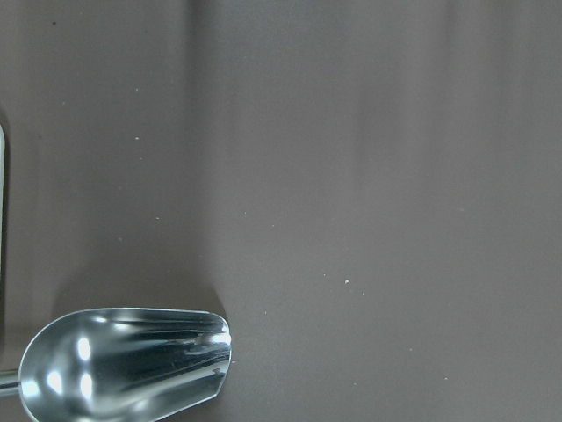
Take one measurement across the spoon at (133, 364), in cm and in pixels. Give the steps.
Actual size ≈ 14.8 cm
Endpoints: (20, 364), (228, 364)
Size in pixels = 228 - 20 = 208 px
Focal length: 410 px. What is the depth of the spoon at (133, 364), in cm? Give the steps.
Depth = focal length × actual size / size in pixels = 410 × 14.8 / 208 = 29.2 cm
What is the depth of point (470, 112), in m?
0.324
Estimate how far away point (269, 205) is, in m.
0.325
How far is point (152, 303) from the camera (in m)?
0.329
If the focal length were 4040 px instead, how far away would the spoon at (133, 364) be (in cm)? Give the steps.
Depth = focal length × actual size / size in pixels = 4040 × 14.8 / 208 = 287.5 cm
